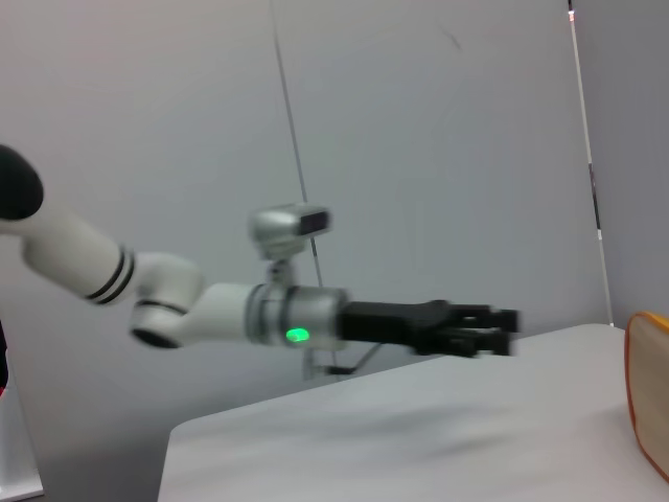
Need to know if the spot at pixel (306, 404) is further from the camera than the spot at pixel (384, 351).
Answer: no
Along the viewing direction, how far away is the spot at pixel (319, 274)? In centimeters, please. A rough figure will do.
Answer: 88 cm
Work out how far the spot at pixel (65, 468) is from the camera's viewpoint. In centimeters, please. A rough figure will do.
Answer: 83 cm
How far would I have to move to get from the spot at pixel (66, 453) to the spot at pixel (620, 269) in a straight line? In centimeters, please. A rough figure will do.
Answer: 79 cm
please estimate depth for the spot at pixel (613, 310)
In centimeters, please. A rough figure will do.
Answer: 94 cm
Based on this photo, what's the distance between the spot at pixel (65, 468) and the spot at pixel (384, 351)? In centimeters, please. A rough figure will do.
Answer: 45 cm
